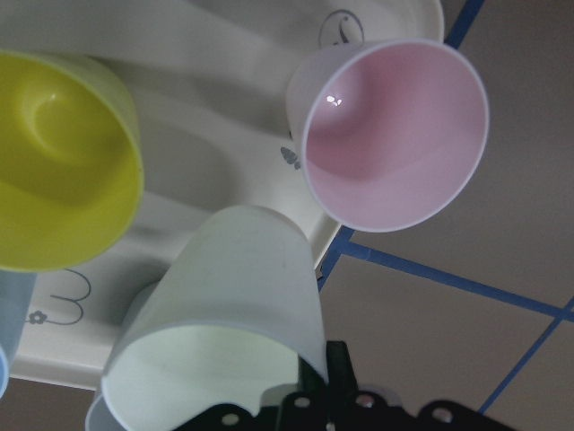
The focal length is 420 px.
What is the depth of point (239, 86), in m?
0.214
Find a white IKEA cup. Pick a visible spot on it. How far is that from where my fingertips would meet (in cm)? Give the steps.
Where the fingertips would meet: pixel (321, 366), depth ≈ 16.0 cm
White IKEA cup: pixel (236, 346), depth ≈ 19.2 cm
Forward = object depth - fingertip depth = 19.2 - 16.0 = 3.2 cm
Right of the fingertips ≈ -3.7 cm
Down from the fingertips ≈ 0.2 cm
Distance = √(forward² + right² + down²) = √(3.2² + (-3.7)² + 0.2²) = 4.9 cm
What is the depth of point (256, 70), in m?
0.212
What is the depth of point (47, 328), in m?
0.257
